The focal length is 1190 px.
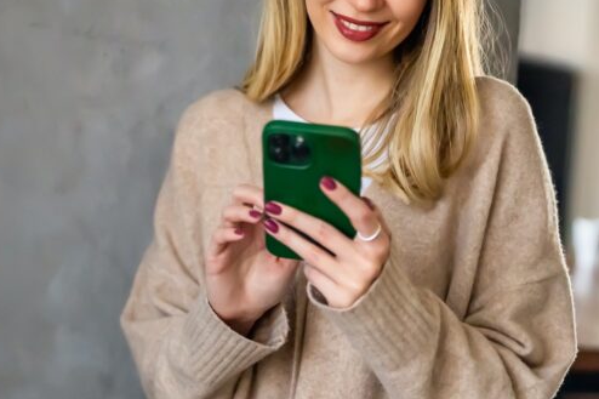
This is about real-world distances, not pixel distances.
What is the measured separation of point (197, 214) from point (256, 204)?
0.22 m

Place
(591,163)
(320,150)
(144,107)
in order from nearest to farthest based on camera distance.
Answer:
1. (320,150)
2. (144,107)
3. (591,163)

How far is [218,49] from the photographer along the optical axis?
5.20 feet

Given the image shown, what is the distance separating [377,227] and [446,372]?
19 centimetres

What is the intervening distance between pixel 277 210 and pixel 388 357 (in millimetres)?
180

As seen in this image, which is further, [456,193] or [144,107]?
[144,107]

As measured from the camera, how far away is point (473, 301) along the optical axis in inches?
51.3

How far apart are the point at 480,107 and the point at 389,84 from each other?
11 cm

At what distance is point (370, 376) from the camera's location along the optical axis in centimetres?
126

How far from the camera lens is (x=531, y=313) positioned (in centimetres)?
127

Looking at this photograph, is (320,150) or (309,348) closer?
(320,150)

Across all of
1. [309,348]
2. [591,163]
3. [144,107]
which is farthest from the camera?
[591,163]

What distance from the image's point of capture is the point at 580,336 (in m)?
2.01

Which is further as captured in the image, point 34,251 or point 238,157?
point 34,251

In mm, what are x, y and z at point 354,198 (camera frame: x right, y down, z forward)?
(49, -1, 1063)

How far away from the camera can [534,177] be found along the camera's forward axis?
1296mm

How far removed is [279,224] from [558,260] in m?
0.36

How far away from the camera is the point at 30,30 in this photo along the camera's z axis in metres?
1.56

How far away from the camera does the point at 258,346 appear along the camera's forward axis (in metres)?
1.21

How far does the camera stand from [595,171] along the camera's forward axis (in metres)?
5.62

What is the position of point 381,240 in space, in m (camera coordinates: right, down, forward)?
(0.08, 0.04, 1.09)

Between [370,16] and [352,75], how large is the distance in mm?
129

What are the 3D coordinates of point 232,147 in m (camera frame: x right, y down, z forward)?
(-0.08, -0.06, 1.35)
